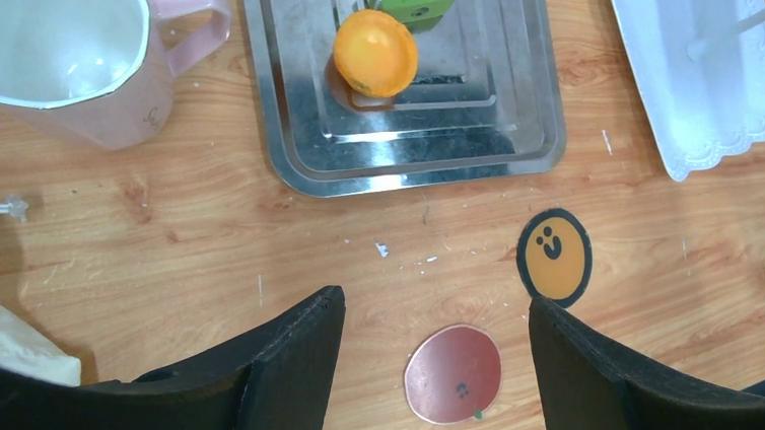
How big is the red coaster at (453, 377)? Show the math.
Real size ~ 8.0 cm
Edge pixels: (453, 326), (453, 423)
Apparent size = 423 - 326 = 97 px
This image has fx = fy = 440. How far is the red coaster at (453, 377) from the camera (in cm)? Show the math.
Depth = focal length * real size / apparent size = 440 * 8.0 / 97 = 36.3 cm
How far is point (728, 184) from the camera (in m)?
0.500
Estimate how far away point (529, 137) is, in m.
0.396
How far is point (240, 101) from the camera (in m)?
0.309
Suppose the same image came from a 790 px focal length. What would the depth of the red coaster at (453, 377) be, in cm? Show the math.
Depth = focal length * real size / apparent size = 790 * 8.0 / 97 = 65.2 cm
